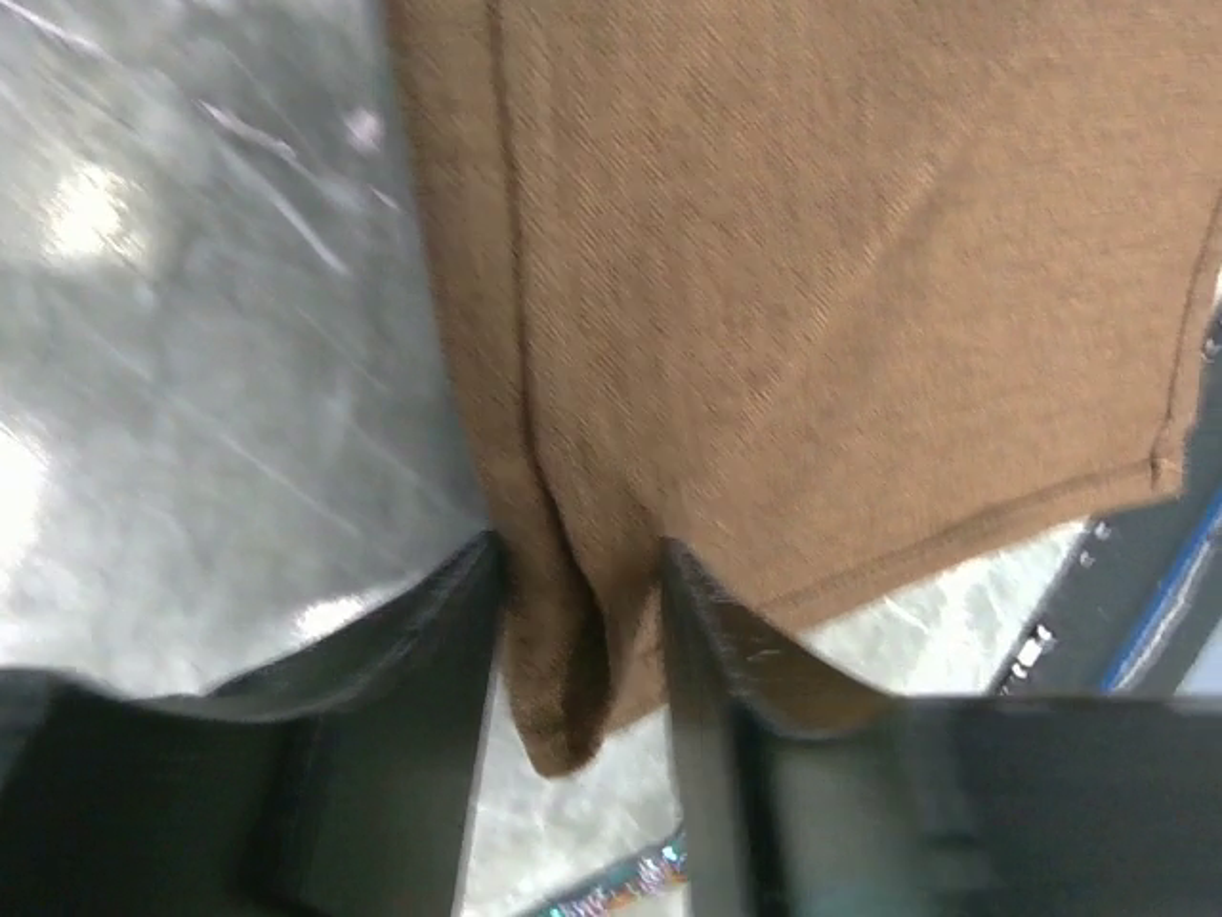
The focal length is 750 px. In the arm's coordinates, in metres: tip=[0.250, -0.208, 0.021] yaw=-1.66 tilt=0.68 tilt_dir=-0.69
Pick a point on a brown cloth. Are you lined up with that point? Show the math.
Brown cloth: pixel (825, 291)
Going straight down, the gripper lands at: (578, 552)
Offset right in the image ≈ 0.061 m
Offset up in the image ≈ 0.049 m
Image right, in the arm's axes = (cos(yaw), sin(yaw)) = (cos(-1.66), sin(-1.66)) = (-0.089, -0.996)
Image up, in the arm's axes = (-sin(yaw), cos(yaw)) = (0.996, -0.089)
Move = offset right * image right + offset up * image up = 0.061 * (-0.089, -0.996) + 0.049 * (0.996, -0.089) = (0.043, -0.065) m
Target = tip + move = (0.250, -0.208) + (0.043, -0.065) = (0.293, -0.273) m
Length of the move = sqrt(0.043^2 + (-0.065)^2) = 0.078 m
Lined up (within 0.02 m)? 0.078 >= 0.02, so no
